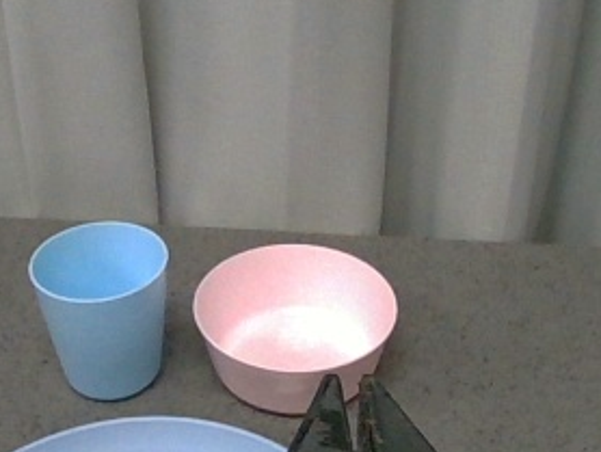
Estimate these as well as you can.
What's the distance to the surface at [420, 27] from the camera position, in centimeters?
59.6 centimeters
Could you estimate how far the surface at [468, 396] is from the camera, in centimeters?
50.7 centimeters
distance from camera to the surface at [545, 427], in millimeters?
488 millimeters
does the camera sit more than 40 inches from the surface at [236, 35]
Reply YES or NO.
NO
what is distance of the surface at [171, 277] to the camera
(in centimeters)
60.5 centimeters
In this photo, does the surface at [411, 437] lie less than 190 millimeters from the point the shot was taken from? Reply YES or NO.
YES
